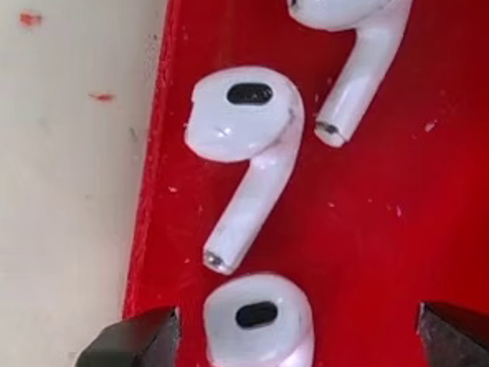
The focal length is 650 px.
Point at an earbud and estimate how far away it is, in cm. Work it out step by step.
Pixel: (248, 114)
Edges: (218, 272), (255, 67)
Span in the image = sqrt((255 - 218)^2 + (272 - 67)^2) = 208 px
Physical span ≈ 3.4 cm
Distance from the camera = focal length * physical span / span in the image = 650 * 3.4 / 208 = 10.6 cm
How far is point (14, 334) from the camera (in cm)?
11.4
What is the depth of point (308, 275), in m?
0.12
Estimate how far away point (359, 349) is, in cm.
11.9
